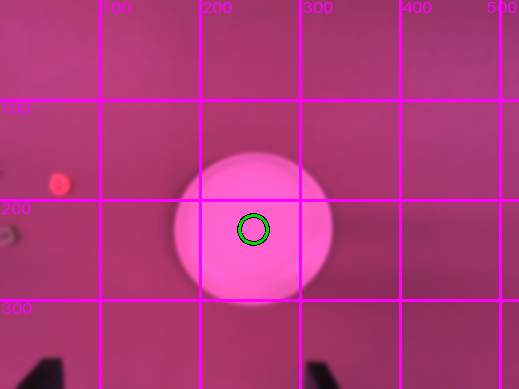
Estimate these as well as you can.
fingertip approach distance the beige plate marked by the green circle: 378 mm
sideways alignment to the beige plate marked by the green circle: 64 mm to the right
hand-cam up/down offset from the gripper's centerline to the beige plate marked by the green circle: 5 mm up
